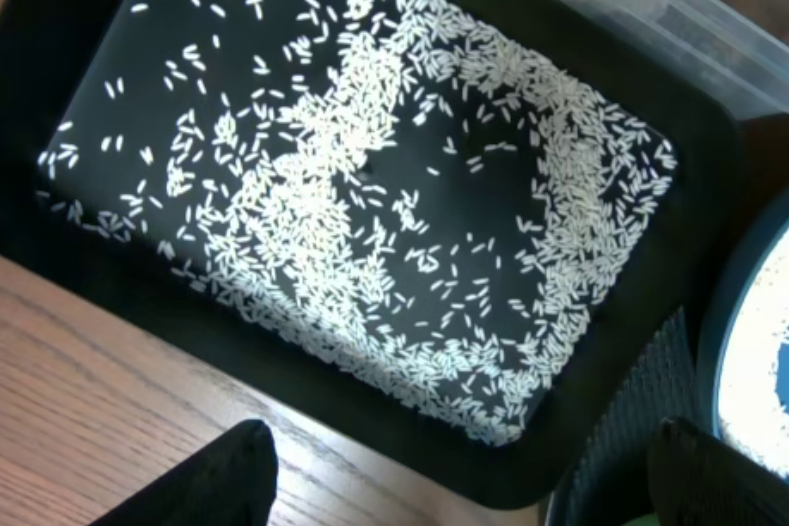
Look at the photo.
### With x growing to the right, is centre_x minus the shallow black tray @ (61, 6)'s x less than zero?
A) yes
B) no
B) no

### To reach the shallow black tray @ (61, 6) from the image centre, should the gripper move away from or towards the image's right edge?
A) towards
B) away from
B) away from

